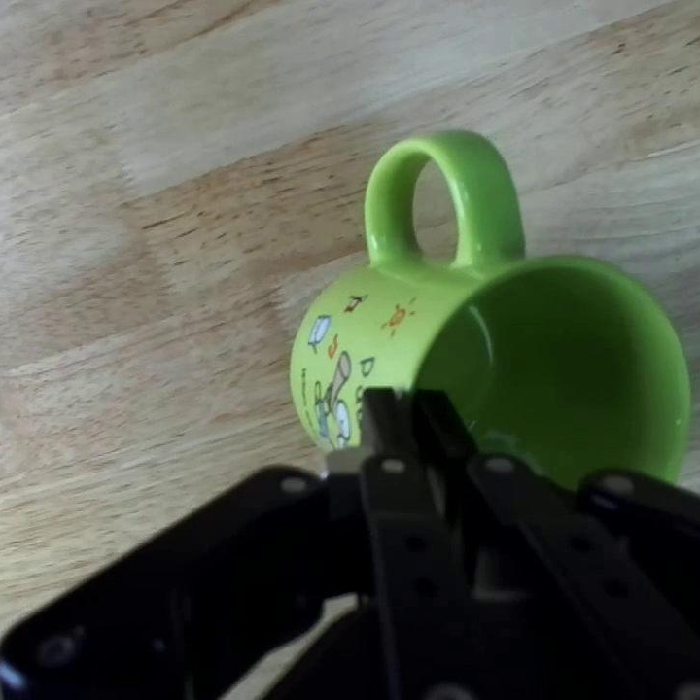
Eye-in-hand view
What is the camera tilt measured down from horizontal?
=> ~76°.
